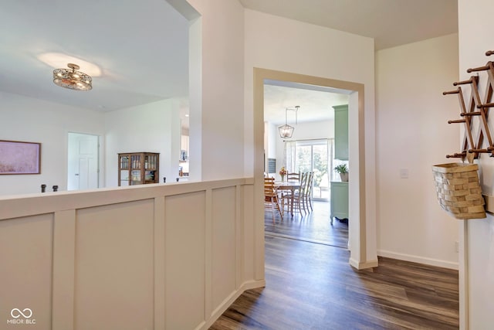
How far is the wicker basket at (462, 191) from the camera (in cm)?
95.9
